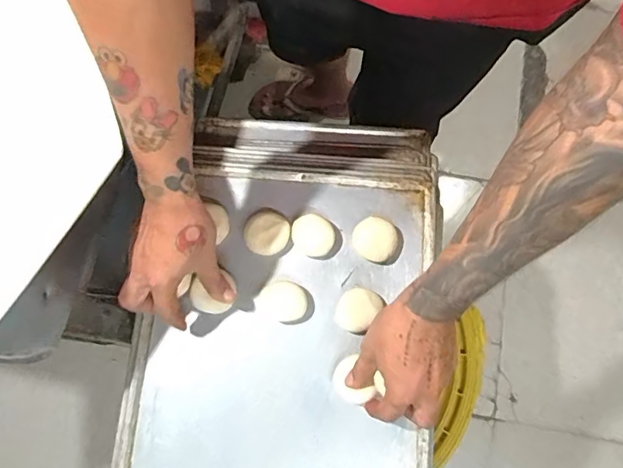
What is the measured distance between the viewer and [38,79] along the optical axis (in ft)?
2.109

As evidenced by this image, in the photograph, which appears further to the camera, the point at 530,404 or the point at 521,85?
the point at 521,85

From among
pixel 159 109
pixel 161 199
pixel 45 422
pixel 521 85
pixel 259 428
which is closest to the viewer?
pixel 159 109

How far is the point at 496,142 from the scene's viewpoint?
4.245 ft

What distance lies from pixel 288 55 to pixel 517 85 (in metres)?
0.766

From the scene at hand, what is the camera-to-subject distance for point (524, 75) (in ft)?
4.365

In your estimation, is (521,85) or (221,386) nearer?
(221,386)

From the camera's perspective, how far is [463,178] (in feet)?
4.219

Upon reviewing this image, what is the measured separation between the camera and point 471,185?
1.271m

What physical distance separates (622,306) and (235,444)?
106.5 cm

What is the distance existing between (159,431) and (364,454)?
219 millimetres

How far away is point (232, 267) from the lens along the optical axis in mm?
568

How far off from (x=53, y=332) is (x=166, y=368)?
12.2cm

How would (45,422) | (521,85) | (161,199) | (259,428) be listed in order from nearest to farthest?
(161,199)
(259,428)
(45,422)
(521,85)

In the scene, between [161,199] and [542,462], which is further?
[542,462]

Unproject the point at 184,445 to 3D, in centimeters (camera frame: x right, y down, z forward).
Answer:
(-13.4, 22.4, 52.1)

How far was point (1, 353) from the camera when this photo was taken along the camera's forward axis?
42.0 centimetres

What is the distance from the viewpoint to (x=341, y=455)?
0.518 m

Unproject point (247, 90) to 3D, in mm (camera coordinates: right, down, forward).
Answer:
(-177, -398, 1359)

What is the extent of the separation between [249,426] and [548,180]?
1.254 feet

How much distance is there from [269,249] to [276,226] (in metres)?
0.027

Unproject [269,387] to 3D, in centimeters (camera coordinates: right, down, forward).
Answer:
(-4.6, 16.7, 53.4)

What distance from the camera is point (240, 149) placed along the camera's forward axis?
653 mm
